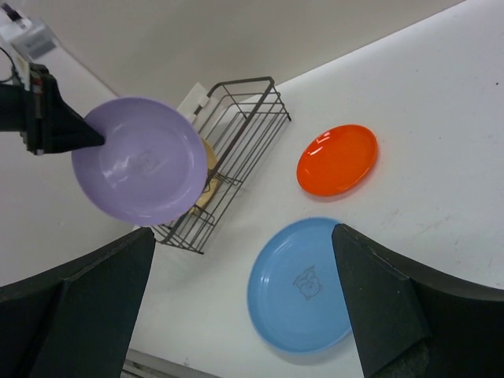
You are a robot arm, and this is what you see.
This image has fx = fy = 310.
Please check if the round lavender plastic plate at (144,177)'s width goes beyond 30 cm. (Y/N)
Answer: N
Please tell me the depth of the blue plate at (298,313) as seen from the camera.
Answer: 43.4 cm
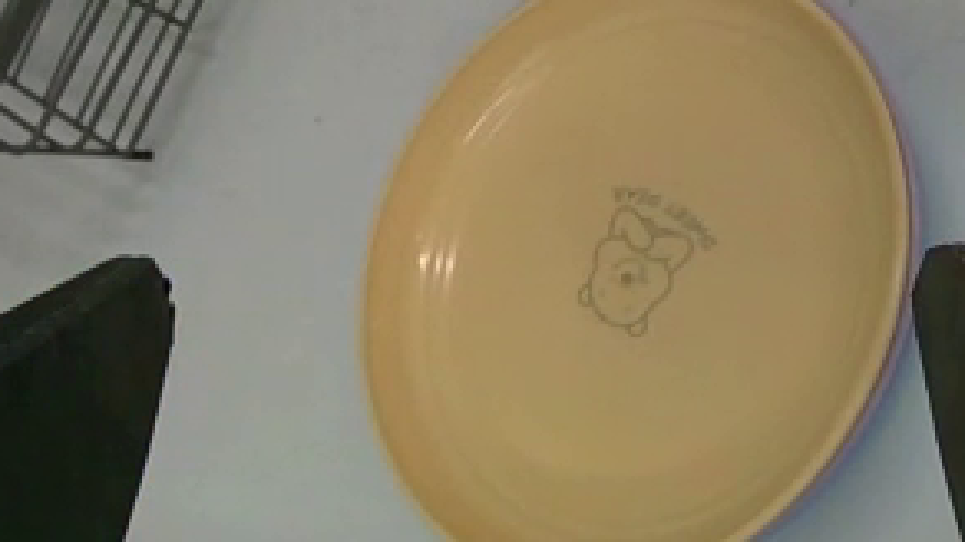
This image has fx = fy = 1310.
Please check if the cream-yellow plate's width goes beyond 10 cm. (Y/N)
Answer: Y
Please tell me the depth of the cream-yellow plate as seen from the camera.
Answer: 41.7 cm
